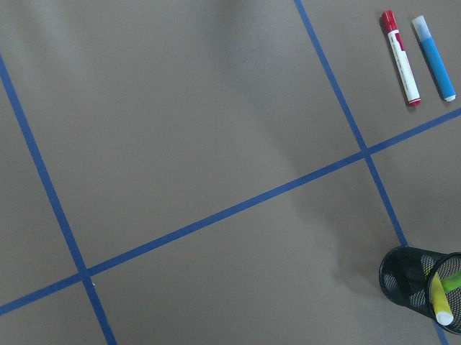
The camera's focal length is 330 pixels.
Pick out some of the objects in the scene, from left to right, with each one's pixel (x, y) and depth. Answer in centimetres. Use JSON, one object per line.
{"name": "red and white marker", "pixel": [389, 22], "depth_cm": 48.5}
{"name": "black mesh pen holder", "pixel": [428, 283], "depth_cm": 37.6}
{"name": "blue marker", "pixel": [434, 60], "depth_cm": 49.1}
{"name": "yellow marker", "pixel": [444, 316], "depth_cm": 34.8}
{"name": "green marker", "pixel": [450, 283], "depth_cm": 38.0}

